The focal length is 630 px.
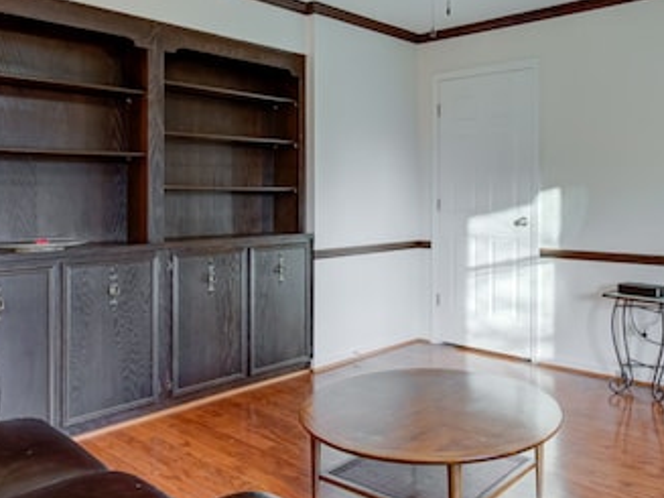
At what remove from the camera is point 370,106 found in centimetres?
455

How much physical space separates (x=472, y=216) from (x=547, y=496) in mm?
2510

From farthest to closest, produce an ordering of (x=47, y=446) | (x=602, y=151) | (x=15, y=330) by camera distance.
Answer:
1. (x=602, y=151)
2. (x=15, y=330)
3. (x=47, y=446)

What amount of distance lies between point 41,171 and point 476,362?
9.66 feet

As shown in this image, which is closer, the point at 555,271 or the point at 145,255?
the point at 145,255

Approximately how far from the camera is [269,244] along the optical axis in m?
3.98

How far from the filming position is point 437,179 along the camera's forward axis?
4.85 metres

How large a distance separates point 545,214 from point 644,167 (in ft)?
2.44

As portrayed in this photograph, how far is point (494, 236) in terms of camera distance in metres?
4.49

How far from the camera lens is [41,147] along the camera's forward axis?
334 centimetres

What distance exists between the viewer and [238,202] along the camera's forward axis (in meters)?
4.25

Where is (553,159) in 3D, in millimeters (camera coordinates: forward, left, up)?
(4084, -1514, 610)

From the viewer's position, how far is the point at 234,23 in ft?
12.5

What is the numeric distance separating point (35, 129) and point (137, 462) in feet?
5.75

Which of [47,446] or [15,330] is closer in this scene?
[47,446]

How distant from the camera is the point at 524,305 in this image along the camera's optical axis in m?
4.34

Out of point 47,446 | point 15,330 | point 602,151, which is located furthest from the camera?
point 602,151

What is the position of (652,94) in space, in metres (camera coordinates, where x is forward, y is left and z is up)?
(3.55, -1.96, 0.94)

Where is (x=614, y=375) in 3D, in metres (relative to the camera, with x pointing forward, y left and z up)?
(3.85, -1.79, -0.79)

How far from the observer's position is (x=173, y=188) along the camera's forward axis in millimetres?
3625

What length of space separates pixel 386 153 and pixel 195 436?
2.42 m

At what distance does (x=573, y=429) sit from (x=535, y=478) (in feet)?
2.15

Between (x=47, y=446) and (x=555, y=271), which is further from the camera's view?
(x=555, y=271)
